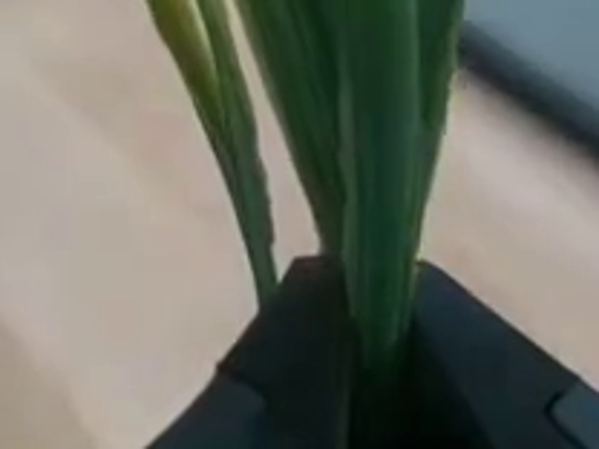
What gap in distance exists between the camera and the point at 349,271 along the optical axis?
94 mm

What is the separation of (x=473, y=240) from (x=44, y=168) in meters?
0.215

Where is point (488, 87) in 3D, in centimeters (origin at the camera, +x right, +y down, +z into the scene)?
(11.1, -8.1, 54.7)

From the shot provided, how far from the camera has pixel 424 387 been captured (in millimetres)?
82

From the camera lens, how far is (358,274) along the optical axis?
96mm

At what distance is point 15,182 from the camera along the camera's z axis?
1.472 ft

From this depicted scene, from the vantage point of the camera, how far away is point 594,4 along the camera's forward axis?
232.2cm

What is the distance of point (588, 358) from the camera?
1.383ft

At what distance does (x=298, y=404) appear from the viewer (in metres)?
0.070

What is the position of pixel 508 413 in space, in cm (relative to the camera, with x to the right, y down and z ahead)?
(1.5, 1.4, 7.0)

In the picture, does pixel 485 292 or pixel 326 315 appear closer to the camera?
pixel 326 315

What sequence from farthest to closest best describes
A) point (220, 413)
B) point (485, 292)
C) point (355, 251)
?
point (485, 292) → point (355, 251) → point (220, 413)

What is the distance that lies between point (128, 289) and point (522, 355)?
0.348 metres

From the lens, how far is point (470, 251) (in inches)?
18.03

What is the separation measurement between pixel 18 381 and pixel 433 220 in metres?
0.211

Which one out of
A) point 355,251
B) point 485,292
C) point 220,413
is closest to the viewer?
point 220,413

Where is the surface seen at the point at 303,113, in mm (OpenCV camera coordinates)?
(0, -12, 96)

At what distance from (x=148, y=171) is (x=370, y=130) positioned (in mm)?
386

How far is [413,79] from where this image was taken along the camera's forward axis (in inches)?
3.42

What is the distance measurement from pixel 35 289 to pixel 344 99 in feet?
1.121

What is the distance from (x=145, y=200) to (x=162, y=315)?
7.0 centimetres

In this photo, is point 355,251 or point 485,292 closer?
point 355,251
